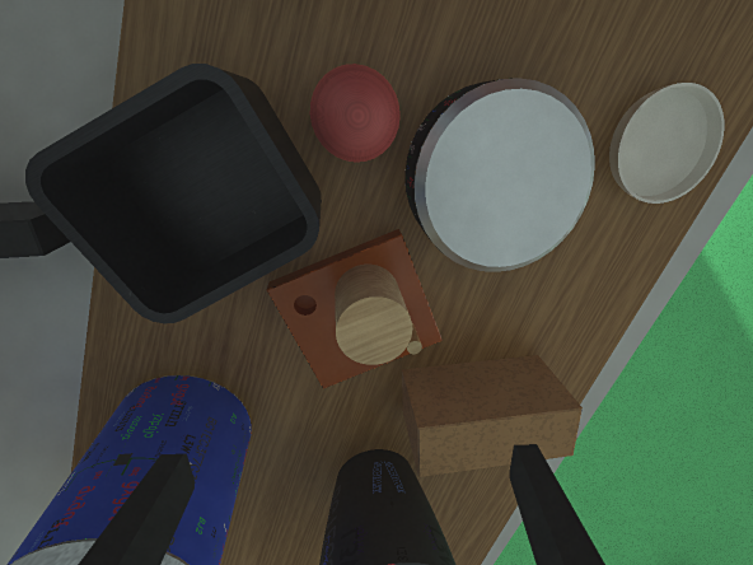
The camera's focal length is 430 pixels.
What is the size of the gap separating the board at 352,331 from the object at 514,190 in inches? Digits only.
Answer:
0.4
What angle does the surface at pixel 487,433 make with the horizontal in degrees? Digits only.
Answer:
0
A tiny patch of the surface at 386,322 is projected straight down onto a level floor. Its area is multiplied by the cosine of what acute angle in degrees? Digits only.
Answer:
0
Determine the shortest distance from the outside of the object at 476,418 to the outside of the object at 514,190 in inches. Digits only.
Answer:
2.8
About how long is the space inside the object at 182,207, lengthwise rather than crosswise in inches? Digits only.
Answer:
2.8
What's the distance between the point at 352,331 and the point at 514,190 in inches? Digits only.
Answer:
3.8
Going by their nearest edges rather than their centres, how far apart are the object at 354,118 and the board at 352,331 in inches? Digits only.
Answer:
1.6
